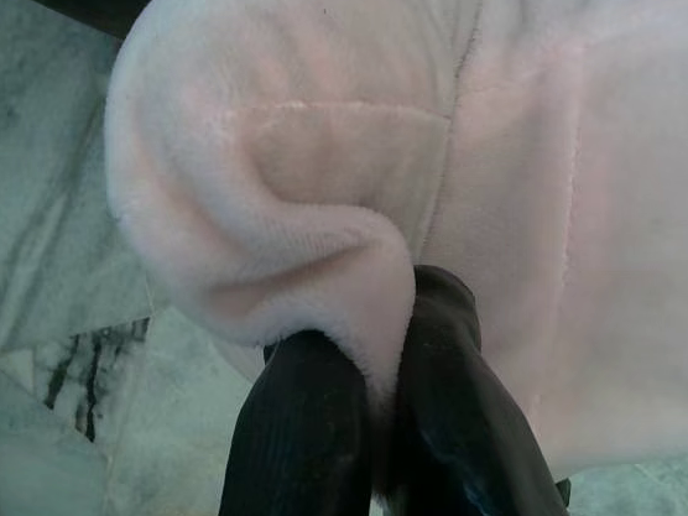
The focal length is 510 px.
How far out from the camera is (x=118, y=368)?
2.395 feet

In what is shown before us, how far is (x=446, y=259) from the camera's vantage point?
0.10 m

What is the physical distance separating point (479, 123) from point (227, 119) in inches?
2.22

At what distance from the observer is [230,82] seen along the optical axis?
2.38 inches

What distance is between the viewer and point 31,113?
2.496 feet

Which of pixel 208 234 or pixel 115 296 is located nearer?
pixel 208 234

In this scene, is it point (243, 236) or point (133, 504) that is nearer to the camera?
point (243, 236)

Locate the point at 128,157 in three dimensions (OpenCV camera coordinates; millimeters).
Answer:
(-28, -13, 64)

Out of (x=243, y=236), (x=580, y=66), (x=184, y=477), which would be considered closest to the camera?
(x=243, y=236)

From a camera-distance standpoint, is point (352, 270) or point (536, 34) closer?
point (352, 270)

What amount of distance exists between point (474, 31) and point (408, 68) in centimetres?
2.9

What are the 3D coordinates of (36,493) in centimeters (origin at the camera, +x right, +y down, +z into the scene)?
(-49.2, 37.6, 77.3)

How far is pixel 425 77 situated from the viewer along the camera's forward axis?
0.08 m

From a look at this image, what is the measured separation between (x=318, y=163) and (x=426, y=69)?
28 millimetres

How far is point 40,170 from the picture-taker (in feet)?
2.47

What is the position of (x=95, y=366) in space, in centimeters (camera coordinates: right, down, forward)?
(-37.5, 16.4, 73.7)

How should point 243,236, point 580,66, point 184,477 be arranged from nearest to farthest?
point 243,236 → point 580,66 → point 184,477

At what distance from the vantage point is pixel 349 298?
0.201 feet

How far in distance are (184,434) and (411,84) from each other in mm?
732

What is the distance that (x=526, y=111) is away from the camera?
99 mm

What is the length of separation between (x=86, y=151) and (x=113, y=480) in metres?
0.50

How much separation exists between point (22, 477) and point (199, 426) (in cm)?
33.7

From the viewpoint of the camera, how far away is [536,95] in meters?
0.10
